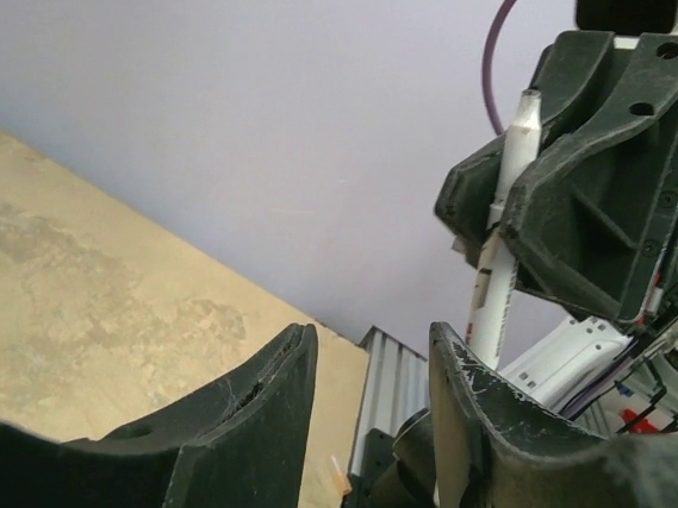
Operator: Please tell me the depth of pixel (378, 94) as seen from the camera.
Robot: Close to 25.1 inches.
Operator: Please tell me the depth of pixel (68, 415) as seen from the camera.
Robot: Close to 17.2 inches.
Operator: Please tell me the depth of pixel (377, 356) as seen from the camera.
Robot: Close to 28.6 inches.
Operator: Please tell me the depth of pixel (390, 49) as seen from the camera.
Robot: Close to 24.2 inches.
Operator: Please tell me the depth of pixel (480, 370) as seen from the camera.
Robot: Close to 4.0 inches.
